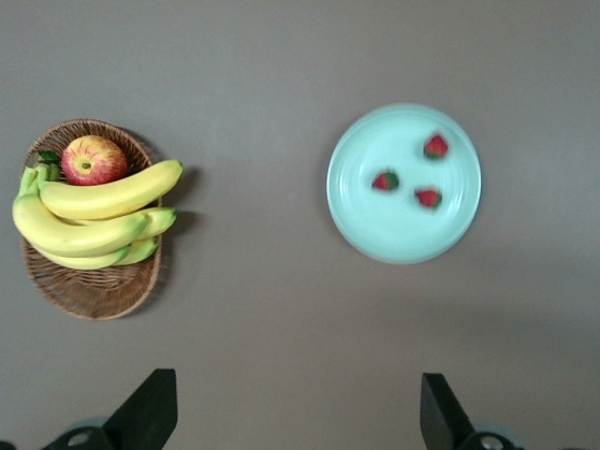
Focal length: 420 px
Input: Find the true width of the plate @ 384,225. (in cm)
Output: 20.1 centimeters
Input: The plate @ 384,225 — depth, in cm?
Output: 56.3 centimeters
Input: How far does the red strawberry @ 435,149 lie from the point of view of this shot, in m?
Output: 0.533 meters
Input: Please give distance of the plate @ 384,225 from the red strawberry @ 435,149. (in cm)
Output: 11.7 centimeters
